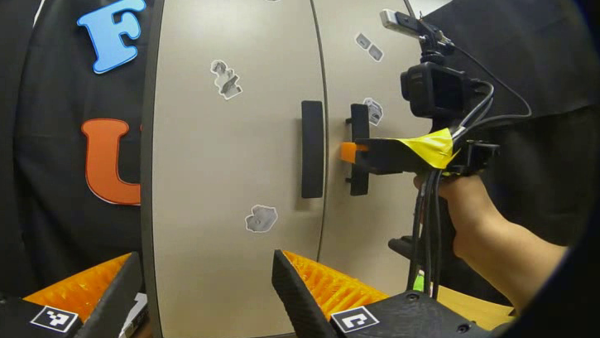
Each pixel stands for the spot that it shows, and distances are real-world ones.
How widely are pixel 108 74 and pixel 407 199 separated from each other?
897 mm

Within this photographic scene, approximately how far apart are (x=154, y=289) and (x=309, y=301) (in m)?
0.328

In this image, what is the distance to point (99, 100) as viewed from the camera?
61.3 centimetres

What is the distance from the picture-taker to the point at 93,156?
606 millimetres

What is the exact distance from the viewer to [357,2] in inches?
16.17

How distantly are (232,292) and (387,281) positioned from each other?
0.290 meters

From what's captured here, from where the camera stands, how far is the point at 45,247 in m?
0.516

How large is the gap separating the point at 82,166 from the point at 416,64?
921 millimetres

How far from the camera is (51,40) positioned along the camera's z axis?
481 millimetres

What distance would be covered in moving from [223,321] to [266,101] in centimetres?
39.7

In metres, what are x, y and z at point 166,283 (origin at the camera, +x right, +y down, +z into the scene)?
(-0.177, 0.198, 0.319)

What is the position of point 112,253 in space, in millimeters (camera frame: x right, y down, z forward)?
(-554, 330, 642)

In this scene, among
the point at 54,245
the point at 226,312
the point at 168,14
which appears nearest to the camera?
the point at 168,14

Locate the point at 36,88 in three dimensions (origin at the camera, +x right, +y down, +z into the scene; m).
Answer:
(-0.790, -0.272, 0.469)

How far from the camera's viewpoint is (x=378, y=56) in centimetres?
42.2

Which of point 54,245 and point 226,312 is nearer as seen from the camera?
point 226,312

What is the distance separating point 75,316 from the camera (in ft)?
0.172

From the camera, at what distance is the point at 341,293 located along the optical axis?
0.349ft

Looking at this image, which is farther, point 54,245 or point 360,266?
point 54,245

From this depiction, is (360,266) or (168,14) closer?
(168,14)

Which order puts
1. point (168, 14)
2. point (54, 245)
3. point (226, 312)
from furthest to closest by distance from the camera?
1. point (54, 245)
2. point (226, 312)
3. point (168, 14)

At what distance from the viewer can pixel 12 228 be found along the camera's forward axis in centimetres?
39.2

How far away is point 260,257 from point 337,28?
1.406ft
